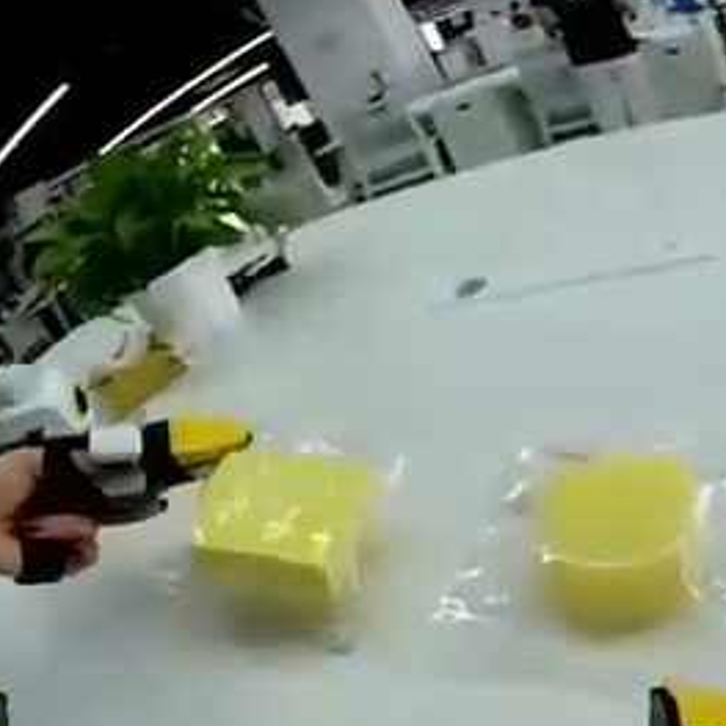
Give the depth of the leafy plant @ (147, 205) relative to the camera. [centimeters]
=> 73.7 centimeters.
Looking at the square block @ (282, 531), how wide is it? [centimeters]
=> 9.3 centimeters.
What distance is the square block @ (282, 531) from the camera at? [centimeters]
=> 30.4 centimeters.
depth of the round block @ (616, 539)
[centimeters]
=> 21.9 centimeters.
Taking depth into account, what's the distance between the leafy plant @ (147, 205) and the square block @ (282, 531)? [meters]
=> 0.617 meters.
